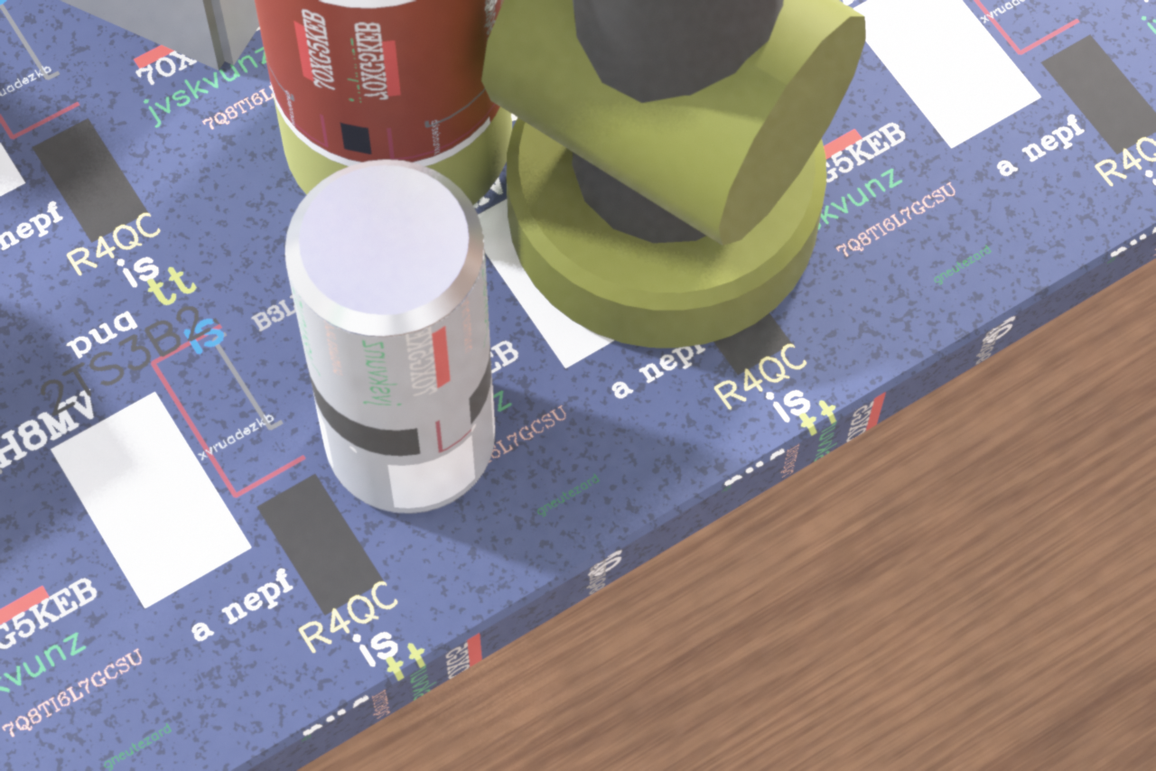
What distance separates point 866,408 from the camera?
31.79 inches

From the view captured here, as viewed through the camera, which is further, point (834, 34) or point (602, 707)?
point (602, 707)

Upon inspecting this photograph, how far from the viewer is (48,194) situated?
0.830 meters

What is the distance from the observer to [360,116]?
75.9cm

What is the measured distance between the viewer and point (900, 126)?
33.18 inches

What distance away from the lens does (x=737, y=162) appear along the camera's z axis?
0.701 metres

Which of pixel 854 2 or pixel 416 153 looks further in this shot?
pixel 854 2

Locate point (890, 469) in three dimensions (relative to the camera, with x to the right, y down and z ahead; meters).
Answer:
(0.224, 0.061, 1.817)

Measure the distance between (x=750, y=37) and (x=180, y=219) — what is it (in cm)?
22.8

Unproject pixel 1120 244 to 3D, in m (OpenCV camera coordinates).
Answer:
(0.177, -0.046, 0.825)

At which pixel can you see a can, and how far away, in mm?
(396,332), 665 mm

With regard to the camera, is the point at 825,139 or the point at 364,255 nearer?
the point at 364,255

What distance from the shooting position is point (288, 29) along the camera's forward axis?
731mm

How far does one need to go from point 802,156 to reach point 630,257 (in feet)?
0.206

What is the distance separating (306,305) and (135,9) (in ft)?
0.699

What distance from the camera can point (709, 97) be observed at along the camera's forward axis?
70.0 centimetres

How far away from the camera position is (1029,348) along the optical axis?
6.094 feet

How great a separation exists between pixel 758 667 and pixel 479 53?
3.459ft
